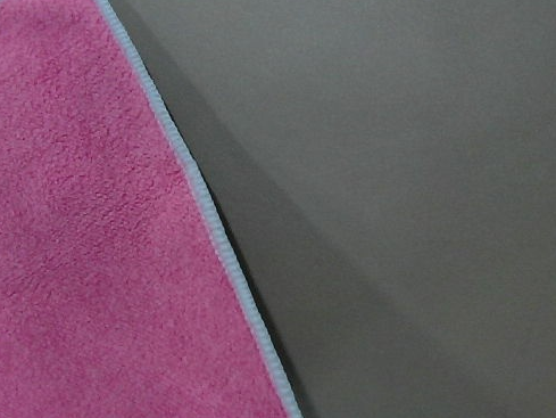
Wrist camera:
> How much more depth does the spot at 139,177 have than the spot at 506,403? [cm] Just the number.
3.1
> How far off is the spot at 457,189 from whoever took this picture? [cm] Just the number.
18.8
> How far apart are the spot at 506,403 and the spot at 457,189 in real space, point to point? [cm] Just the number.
7.6
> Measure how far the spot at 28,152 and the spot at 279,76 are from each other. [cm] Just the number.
11.7
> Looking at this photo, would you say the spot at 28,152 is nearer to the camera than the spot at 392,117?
no
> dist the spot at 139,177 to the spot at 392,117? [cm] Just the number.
10.4
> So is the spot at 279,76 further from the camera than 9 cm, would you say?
yes
